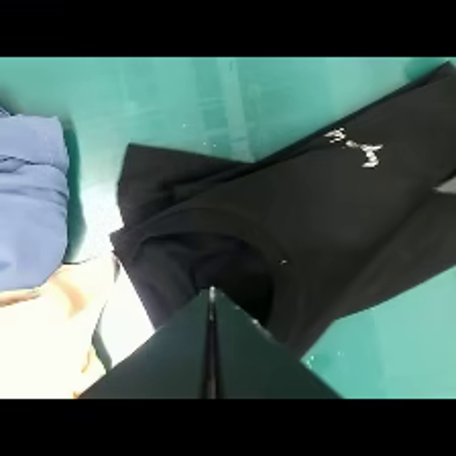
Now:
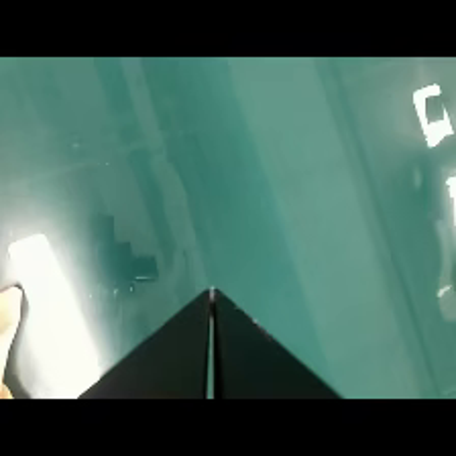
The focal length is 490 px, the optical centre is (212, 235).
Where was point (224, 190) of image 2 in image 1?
[327, 185]
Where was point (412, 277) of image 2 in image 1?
out of view
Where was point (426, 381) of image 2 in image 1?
out of view
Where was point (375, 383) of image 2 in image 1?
out of view
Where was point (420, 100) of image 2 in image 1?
out of view
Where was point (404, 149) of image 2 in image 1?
out of view
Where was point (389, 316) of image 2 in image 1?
out of view
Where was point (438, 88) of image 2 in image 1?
out of view
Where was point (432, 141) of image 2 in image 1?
out of view
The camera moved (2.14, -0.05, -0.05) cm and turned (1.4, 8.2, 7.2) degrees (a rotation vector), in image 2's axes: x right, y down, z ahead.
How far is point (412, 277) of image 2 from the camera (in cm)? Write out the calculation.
Same point in image 1: out of view, so can't triangulate
Depth by eye ≈ 46.4 cm
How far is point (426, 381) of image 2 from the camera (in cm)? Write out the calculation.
Same point in image 1: out of view, so can't triangulate
Depth by eye ≈ 46.8 cm
